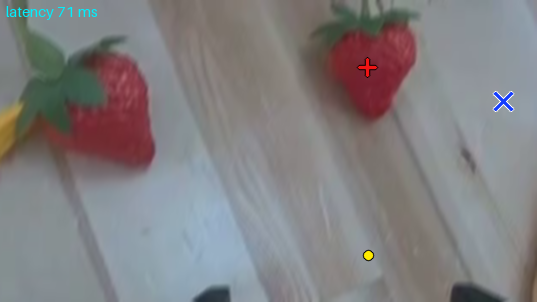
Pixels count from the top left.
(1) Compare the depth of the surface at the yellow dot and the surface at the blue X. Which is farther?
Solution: The surface at the blue X.
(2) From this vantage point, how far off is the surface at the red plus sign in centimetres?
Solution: Approx. 19.7 cm.
